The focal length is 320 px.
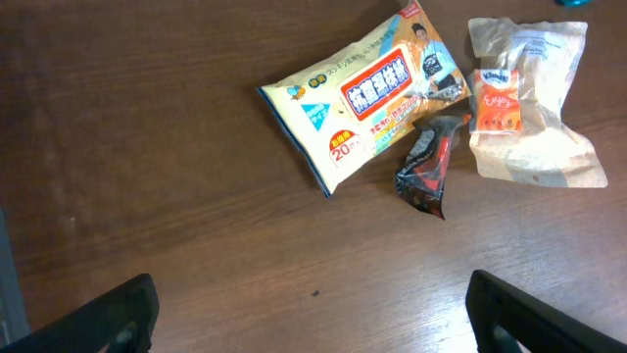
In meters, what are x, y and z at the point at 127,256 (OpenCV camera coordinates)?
(-0.189, 0.081, 0.321)

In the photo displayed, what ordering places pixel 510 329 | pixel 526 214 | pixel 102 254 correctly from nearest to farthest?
pixel 510 329
pixel 102 254
pixel 526 214

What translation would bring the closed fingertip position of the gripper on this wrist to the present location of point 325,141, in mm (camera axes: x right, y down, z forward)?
(13, -71, 243)

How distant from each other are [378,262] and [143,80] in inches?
12.85

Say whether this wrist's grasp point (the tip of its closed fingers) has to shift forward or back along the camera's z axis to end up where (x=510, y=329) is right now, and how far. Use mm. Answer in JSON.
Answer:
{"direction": "back", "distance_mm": 20}

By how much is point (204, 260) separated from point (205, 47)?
0.232 meters

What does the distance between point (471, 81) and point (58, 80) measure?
1.487ft

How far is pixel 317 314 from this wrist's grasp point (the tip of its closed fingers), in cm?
27.9

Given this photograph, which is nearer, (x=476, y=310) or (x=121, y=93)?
(x=476, y=310)

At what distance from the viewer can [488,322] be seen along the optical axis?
8.5 centimetres

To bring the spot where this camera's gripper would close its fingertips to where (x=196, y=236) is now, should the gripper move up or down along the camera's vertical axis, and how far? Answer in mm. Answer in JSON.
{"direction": "down", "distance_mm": 29}

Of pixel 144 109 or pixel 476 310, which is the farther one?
pixel 144 109

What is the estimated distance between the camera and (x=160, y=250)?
1.072 ft

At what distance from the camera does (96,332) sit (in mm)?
70

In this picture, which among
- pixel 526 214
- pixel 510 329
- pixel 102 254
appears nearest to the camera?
pixel 510 329

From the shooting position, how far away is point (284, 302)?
34.4 centimetres

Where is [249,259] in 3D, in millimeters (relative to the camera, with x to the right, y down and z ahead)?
(-70, 88, 341)

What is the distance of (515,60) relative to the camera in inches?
14.94

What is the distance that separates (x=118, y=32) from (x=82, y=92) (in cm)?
7.4

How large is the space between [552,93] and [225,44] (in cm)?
40.6

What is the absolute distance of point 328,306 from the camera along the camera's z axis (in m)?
0.352

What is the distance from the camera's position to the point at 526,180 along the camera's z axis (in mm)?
369

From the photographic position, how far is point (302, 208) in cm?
35.5

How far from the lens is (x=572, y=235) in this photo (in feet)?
1.352

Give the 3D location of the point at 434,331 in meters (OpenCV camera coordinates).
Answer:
(0.141, 0.181, 0.370)

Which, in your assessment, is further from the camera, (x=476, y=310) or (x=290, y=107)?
(x=290, y=107)

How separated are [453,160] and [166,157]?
0.333m
